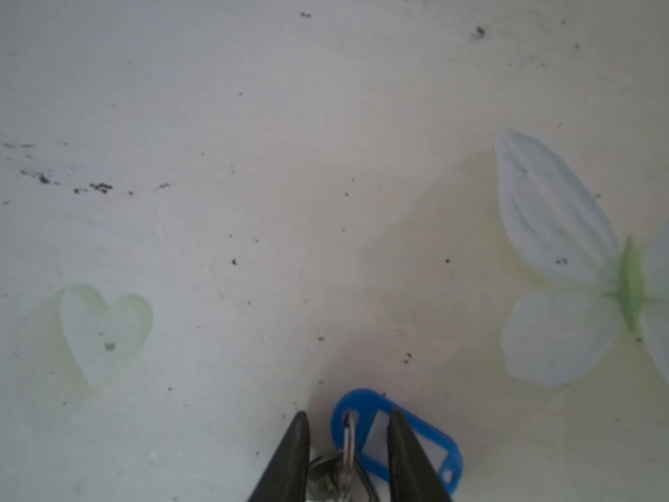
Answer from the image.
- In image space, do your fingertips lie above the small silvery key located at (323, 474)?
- yes
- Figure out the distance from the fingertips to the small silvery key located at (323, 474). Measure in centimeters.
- 1.7 cm
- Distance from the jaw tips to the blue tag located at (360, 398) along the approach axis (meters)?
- 0.008 m
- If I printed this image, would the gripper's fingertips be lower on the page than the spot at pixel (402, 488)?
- no
